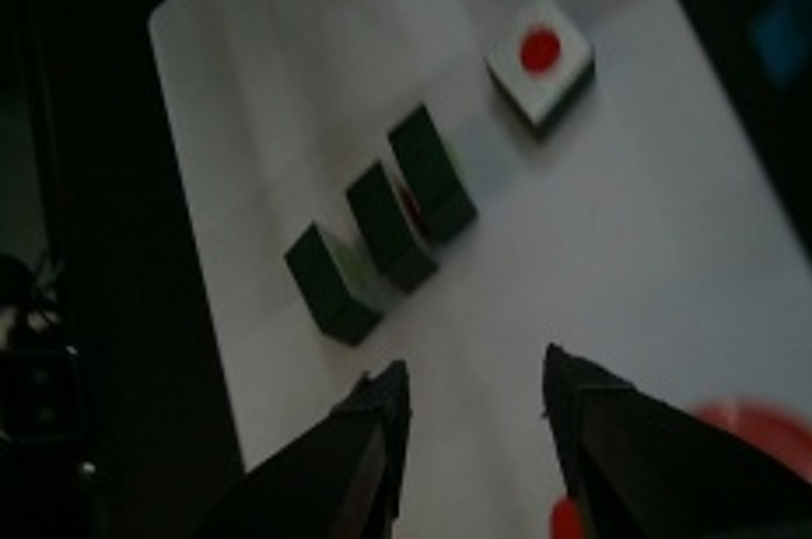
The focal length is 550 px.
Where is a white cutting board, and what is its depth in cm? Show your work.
Location: (649, 239)
Endpoints: (229, 375), (736, 122)
Apparent size = sqrt((736 - 229)**2 + (375 - 122)**2) = 567 px
Physical size ~ 27.2 cm
Depth = focal length * physical size / apparent size = 550 * 27.2 / 567 = 26.4 cm
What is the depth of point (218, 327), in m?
0.309
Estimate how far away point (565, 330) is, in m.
0.252
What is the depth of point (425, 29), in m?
0.295
